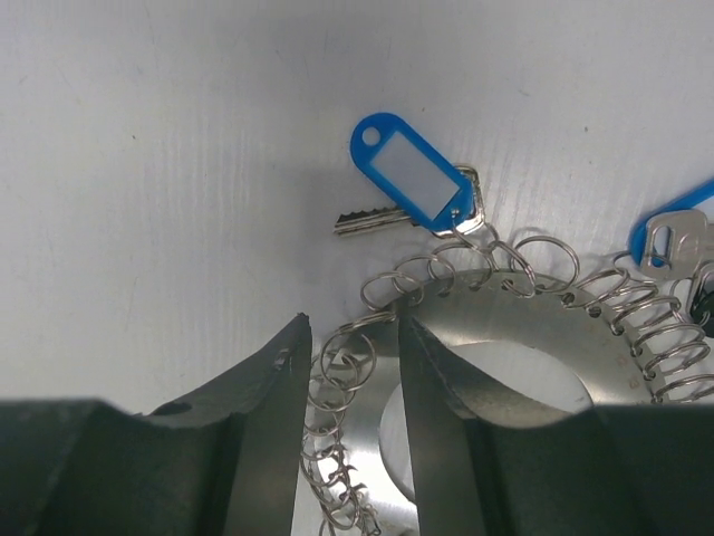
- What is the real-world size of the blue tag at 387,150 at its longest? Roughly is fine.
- Roughly 5 cm
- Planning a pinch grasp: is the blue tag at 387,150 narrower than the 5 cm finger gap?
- Yes
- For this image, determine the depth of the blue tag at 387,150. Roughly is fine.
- Roughly 15 cm
